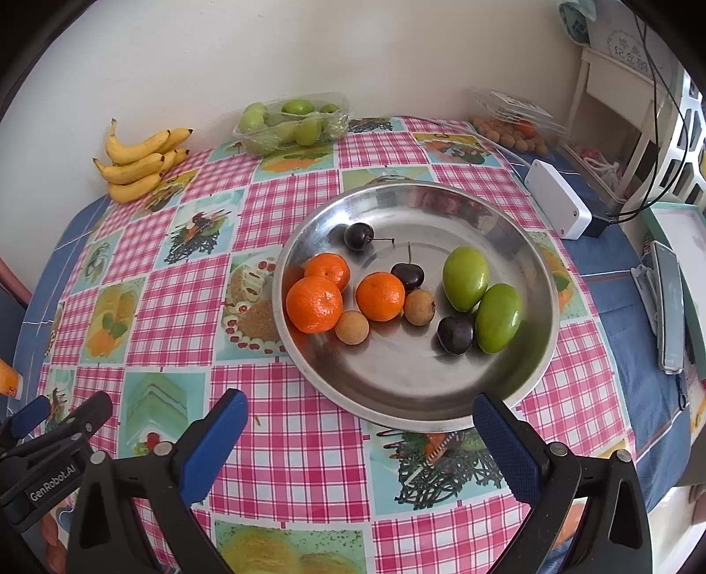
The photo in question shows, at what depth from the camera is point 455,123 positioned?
15.63 inches

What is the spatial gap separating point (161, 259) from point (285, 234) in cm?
17.1

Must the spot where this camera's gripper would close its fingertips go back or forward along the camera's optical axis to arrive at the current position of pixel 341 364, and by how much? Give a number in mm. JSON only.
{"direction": "forward", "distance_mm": 67}

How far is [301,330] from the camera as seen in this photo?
18.4 centimetres

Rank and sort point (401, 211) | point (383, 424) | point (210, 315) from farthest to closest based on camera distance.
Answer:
point (401, 211) > point (210, 315) > point (383, 424)

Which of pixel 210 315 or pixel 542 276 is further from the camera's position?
pixel 210 315

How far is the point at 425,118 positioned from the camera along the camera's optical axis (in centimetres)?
39.7

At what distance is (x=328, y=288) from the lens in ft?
0.608

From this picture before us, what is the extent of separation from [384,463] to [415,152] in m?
0.376

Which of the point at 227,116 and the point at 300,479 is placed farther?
the point at 227,116

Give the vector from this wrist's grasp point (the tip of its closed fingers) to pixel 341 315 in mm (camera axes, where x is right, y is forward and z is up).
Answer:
(-13, 68, 33)

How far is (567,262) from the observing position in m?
0.236

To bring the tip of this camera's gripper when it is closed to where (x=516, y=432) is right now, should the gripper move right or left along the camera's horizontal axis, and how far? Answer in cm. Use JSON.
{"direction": "right", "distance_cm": 5.0}

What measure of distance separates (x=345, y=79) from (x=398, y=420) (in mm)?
520

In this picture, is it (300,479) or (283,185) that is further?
(283,185)

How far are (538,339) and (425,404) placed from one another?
10.2 cm

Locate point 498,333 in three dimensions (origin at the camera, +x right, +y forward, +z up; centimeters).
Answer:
(10.1, 17.6, -1.6)

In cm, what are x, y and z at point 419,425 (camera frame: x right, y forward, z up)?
(3.6, 14.5, -6.6)

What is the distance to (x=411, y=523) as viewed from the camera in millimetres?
138

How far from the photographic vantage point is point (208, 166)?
377 mm

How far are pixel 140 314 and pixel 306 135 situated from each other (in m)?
0.331

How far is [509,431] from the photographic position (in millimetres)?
73

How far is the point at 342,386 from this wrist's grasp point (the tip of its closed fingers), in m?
0.047

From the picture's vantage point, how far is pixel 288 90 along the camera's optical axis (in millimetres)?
359

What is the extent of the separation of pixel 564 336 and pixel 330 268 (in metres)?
0.219

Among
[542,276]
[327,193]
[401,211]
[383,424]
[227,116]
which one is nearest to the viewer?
[383,424]

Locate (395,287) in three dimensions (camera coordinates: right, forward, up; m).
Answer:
(0.027, 0.193, 0.017)
